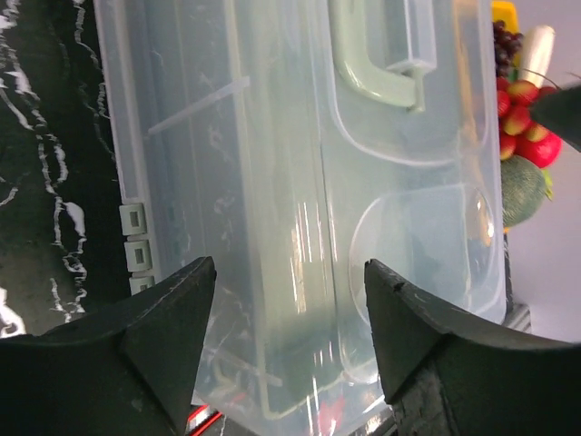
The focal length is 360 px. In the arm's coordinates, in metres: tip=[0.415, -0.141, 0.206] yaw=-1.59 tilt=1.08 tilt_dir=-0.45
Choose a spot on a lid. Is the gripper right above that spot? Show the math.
Lid: pixel (273, 136)
Where the gripper would land: (287, 267)
Gap right in the picture ≈ -0.016 m
Gap up in the picture ≈ 0.050 m
Picture right, in the arm's axes = (cos(yaw), sin(yaw)) = (cos(-1.59), sin(-1.59)) = (-0.019, -1.000)
Picture up, in the arm's axes = (-sin(yaw), cos(yaw)) = (1.000, -0.019)
Move = gap right × picture right + gap up × picture up = -0.016 × (-0.019, -1.000) + 0.050 × (1.000, -0.019) = (0.050, 0.015) m
Target = tip + move = (0.415, -0.141) + (0.050, 0.015) = (0.465, -0.126) m
Distance to move = √(0.050² + 0.015²) = 0.052 m
Lined up (within 0.02 m)? 0.052 ≥ 0.02, so no
